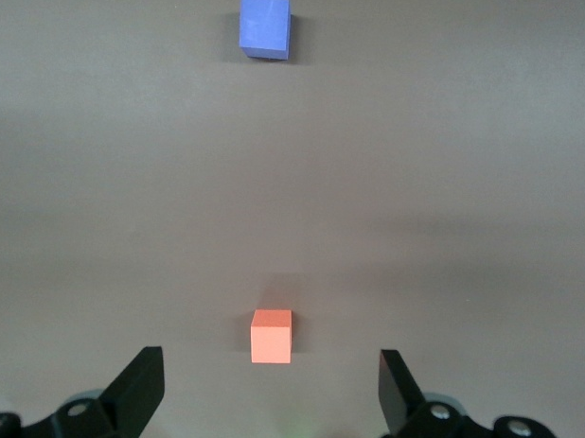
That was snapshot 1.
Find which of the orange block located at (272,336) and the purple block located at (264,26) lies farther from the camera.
the orange block
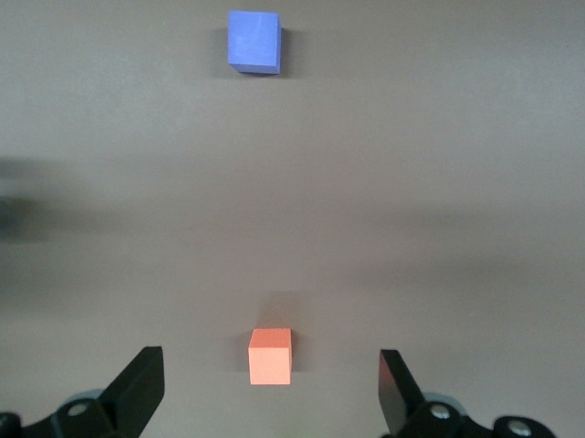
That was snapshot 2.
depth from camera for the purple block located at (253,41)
about 17.5 in
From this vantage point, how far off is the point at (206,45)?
about 19.8 in
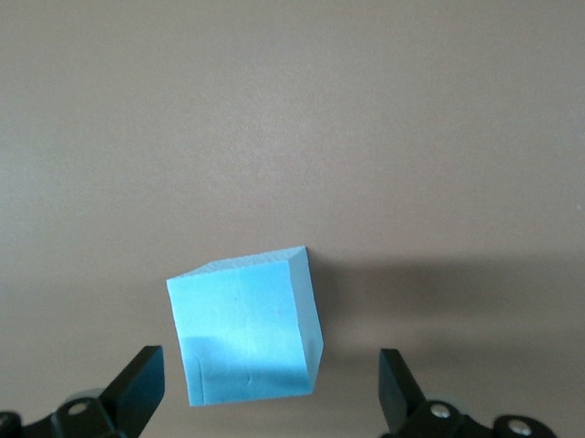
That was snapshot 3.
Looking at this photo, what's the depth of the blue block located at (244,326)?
about 6.0 in
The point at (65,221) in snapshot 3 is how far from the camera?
about 9.5 in
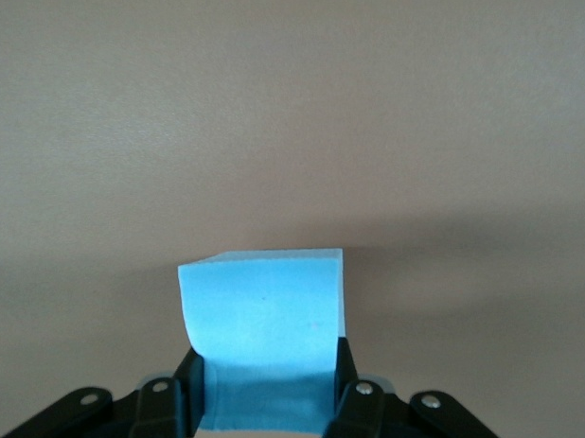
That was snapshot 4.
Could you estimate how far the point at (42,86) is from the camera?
about 8.0 in
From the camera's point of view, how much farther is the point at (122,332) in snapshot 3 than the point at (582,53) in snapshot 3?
about 1.8 in
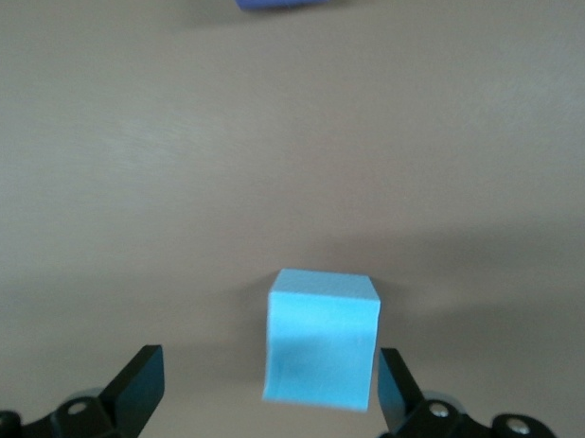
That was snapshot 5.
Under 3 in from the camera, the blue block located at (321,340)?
no
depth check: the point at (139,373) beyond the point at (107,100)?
no
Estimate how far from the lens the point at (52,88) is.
about 10.0 in
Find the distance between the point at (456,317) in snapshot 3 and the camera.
about 8.1 in
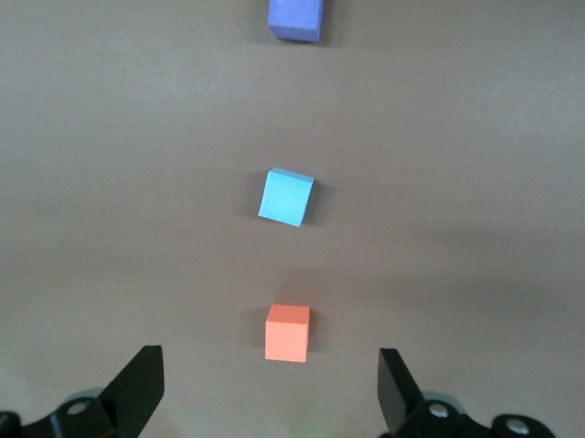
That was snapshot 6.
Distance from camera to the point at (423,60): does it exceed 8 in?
yes
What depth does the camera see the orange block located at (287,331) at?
about 21.2 in
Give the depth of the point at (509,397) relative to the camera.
about 22.9 in
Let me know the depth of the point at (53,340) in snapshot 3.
about 9.7 in
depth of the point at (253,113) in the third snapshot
about 8.7 in
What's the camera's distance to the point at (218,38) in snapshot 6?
about 19.9 in
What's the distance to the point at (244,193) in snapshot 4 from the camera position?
about 8.1 in
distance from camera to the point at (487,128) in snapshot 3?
about 7.9 in
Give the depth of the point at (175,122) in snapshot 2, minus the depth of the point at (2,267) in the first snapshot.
-3.2 in
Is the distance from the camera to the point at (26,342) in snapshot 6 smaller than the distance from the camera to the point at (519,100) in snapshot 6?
no
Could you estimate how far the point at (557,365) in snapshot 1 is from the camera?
about 24.5 in
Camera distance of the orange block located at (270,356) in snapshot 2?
about 21.7 in
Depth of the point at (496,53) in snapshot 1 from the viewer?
about 20.1 in
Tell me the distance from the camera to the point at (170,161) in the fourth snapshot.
about 8.1 in
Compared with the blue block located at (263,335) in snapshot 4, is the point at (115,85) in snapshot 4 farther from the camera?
yes
